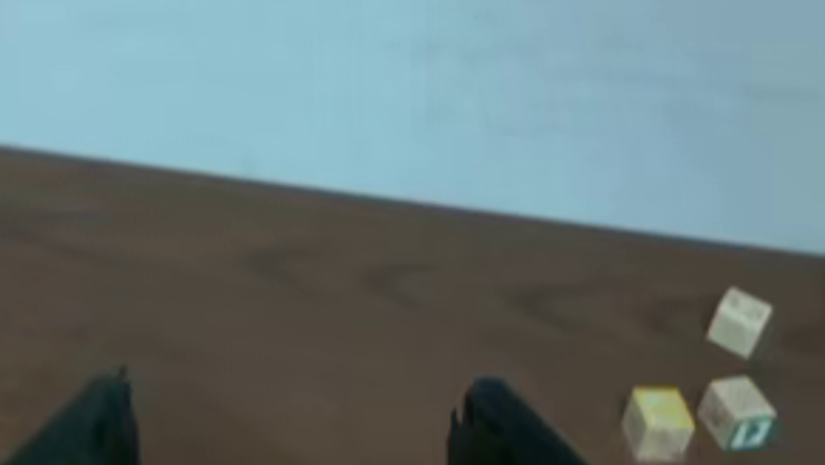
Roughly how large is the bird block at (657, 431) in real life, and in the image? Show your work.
Real span ≈ 4.2 cm
Edge pixels: (657, 389), (657, 460)
Span in the image = 460 − 389 = 71 px
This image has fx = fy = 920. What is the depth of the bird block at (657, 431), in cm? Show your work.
Depth = focal length × real span ÷ span in the image = 920 × 4.2 ÷ 71 = 54.4 cm
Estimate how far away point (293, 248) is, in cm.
71.1
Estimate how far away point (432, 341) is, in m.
0.63
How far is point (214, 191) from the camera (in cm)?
76.5
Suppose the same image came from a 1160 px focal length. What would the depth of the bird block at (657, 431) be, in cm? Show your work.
Depth = focal length × real span ÷ span in the image = 1160 × 4.2 ÷ 71 = 68.6 cm
